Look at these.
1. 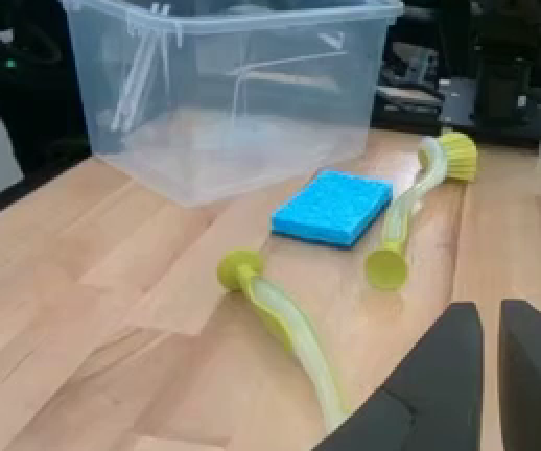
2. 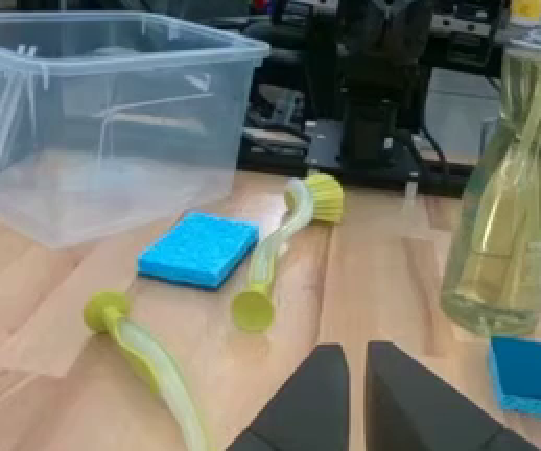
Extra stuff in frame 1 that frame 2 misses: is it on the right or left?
left
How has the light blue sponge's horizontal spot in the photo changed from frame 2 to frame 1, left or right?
right
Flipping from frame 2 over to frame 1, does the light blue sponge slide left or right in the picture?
right
